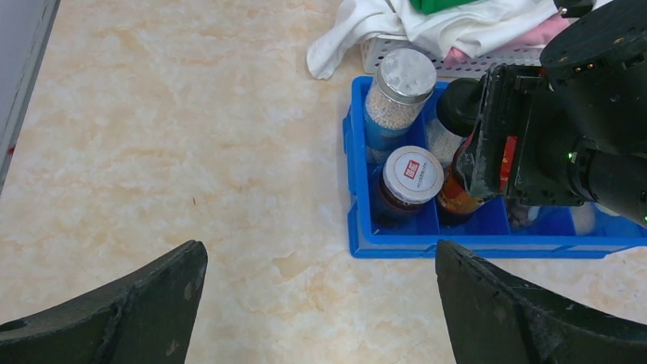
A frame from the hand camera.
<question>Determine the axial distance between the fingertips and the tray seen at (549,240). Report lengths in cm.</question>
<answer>15.4</answer>
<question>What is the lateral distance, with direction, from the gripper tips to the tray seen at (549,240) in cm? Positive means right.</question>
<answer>24.1</answer>
